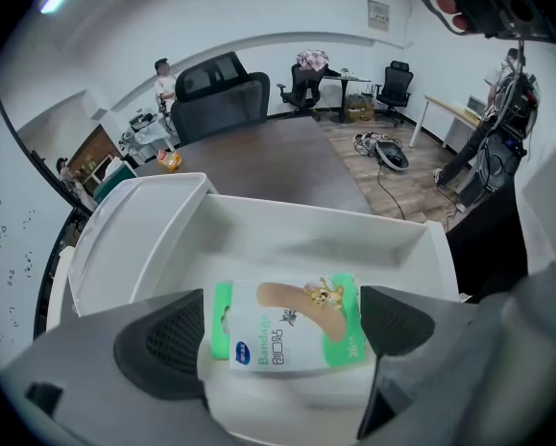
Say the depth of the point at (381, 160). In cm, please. 126.5 centimetres
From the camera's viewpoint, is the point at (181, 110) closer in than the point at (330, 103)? Yes
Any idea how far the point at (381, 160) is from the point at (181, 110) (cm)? 174.4 centimetres
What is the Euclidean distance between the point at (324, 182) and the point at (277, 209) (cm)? 12.7 centimetres
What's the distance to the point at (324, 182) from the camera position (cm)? 21.0 centimetres
